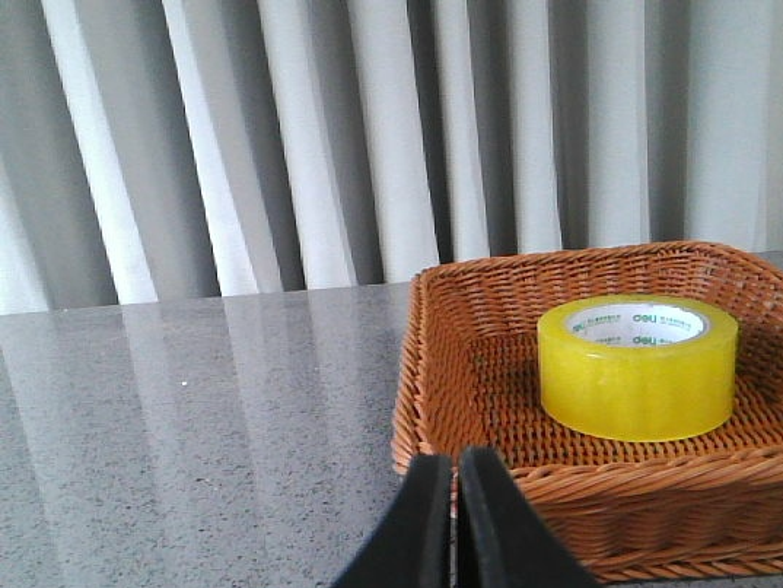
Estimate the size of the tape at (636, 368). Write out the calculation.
Real size ≈ 10.6 cm
Opposite edges: (540, 368), (734, 368)
Size in pixels = 734 - 540 = 194 px
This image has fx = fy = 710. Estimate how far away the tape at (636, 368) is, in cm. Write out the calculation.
Depth = focal length * real size / size in pixels = 710 * 10.6 / 194 = 38.8 cm
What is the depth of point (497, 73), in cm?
74.4
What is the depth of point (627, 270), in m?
0.560
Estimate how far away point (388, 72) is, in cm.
72.3
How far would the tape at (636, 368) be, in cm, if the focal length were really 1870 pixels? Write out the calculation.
Depth = focal length * real size / size in pixels = 1870 * 10.6 / 194 = 102.2 cm
